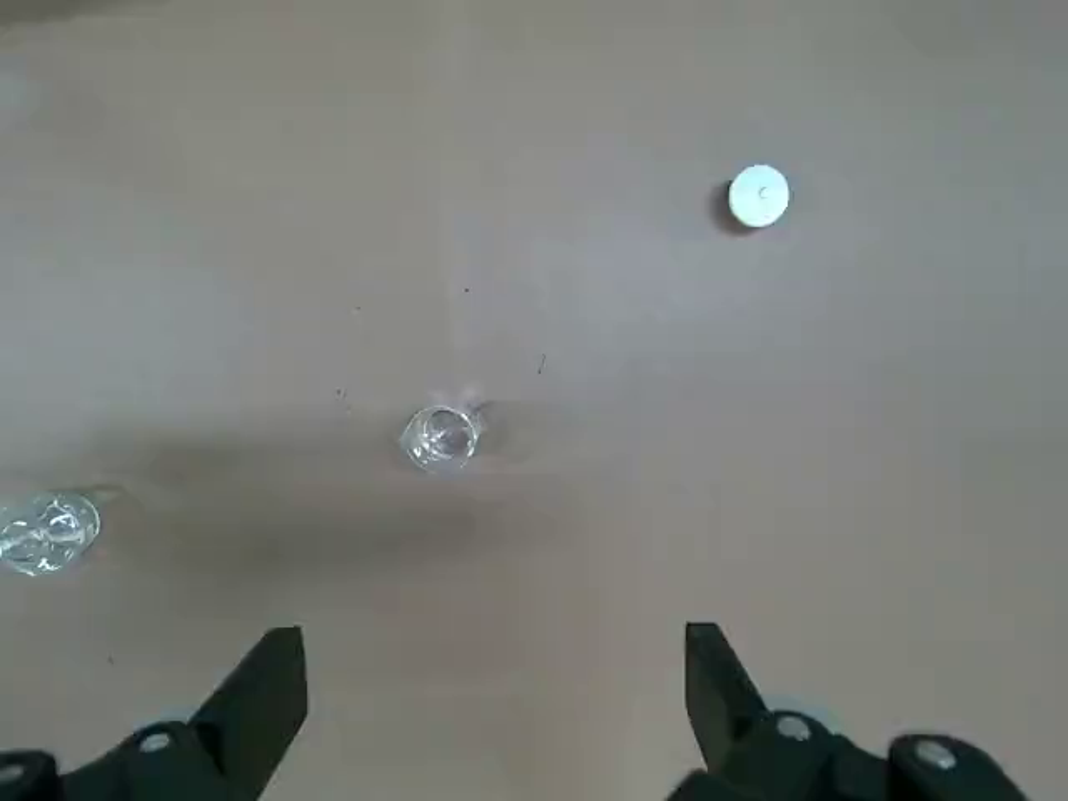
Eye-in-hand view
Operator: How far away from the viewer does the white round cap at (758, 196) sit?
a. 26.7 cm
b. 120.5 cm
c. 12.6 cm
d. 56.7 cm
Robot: d. 56.7 cm
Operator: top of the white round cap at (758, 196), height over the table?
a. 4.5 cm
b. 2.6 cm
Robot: b. 2.6 cm
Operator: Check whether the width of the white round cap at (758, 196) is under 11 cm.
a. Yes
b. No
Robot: a. Yes
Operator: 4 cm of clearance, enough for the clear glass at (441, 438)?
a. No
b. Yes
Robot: a. No
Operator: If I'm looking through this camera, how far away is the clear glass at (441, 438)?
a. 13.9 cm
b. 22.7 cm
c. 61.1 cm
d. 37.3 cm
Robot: c. 61.1 cm
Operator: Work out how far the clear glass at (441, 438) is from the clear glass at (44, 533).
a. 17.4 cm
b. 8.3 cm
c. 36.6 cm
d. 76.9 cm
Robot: c. 36.6 cm
